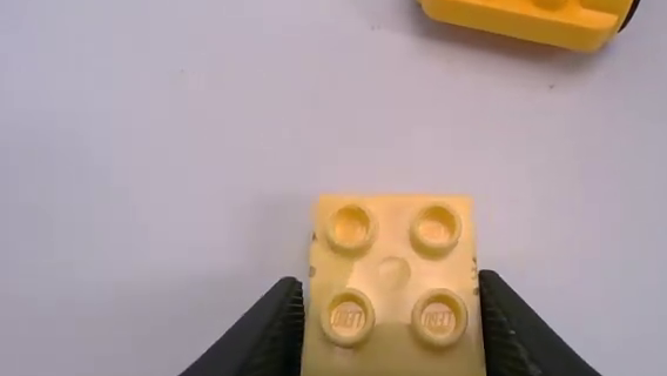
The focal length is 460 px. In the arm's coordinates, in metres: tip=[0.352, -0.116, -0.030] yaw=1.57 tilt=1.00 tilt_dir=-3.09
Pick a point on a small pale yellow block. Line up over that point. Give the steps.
Small pale yellow block: at (392, 270)
Where the gripper would land: (388, 298)
Gap right in the picture ≈ 0.002 m
Gap up in the picture ≈ 0.003 m
Picture right, in the arm's axes = (cos(yaw), sin(yaw)) = (cos(1.57), sin(1.57)) = (0.001, 1.000)
Picture up, in the arm's axes = (-sin(yaw), cos(yaw)) = (-1.000, 0.001)
Move = gap right × picture right + gap up × picture up = 0.002 × (0.001, 1.000) + 0.003 × (-1.000, 0.001) = (-0.003, 0.002) m
Target = tip + move = (0.352, -0.116) + (-0.003, 0.002) = (0.349, -0.114) m
Distance to move = √((-0.003)² + 0.002²) = 0.004 m
Lined up already (within 0.02 m)? 0.004 < 0.02, so yes
